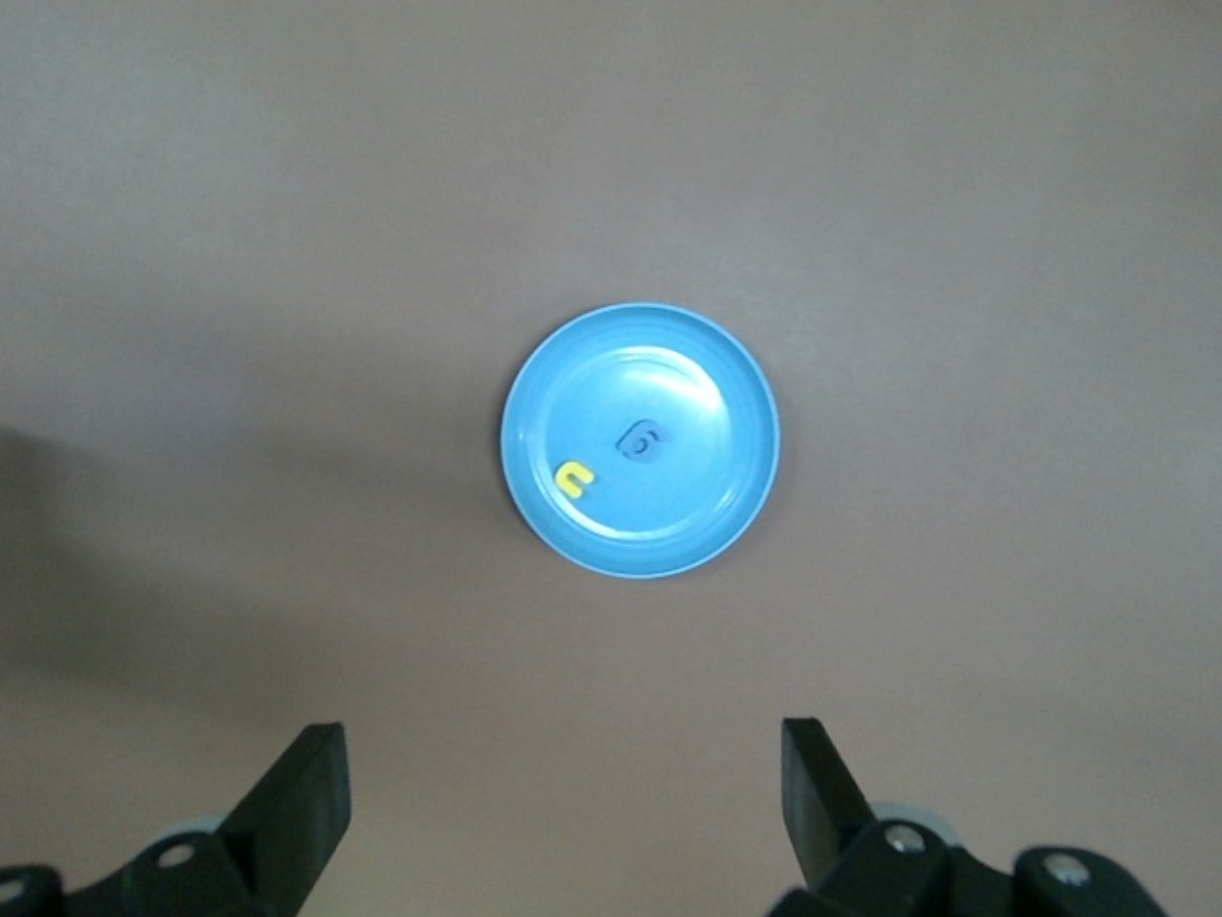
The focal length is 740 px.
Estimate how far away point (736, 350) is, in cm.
51.9
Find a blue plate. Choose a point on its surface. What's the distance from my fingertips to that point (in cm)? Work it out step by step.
Where the fingertips would meet: pixel (566, 730), depth ≈ 16.4 cm
Blue plate: pixel (642, 421), depth ≈ 53.9 cm
Forward = object depth − fingertip depth = 53.9 − 16.4 = 37.5 cm
Right of the fingertips ≈ 3.1 cm
Down from the fingertips ≈ -8.9 cm
Straight-line distance = √(forward² + right² + down²) = √(37.5² + 3.1² + (-8.9)²) = 38.7 cm
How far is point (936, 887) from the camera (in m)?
0.10
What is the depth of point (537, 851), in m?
0.60
